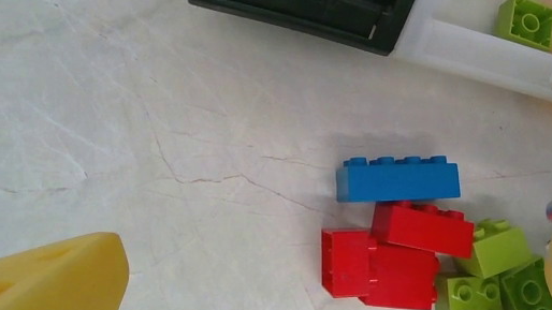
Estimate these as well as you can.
Which appears later when sweeping across the photo from left to right, the stray green lego @ (525,21) or the blue lego @ (387,179)?
=> the stray green lego
Which side of the frame, right or left, would you cut away to lose the blue lego @ (387,179) while keeping the stray green lego @ (525,21)?
=> left
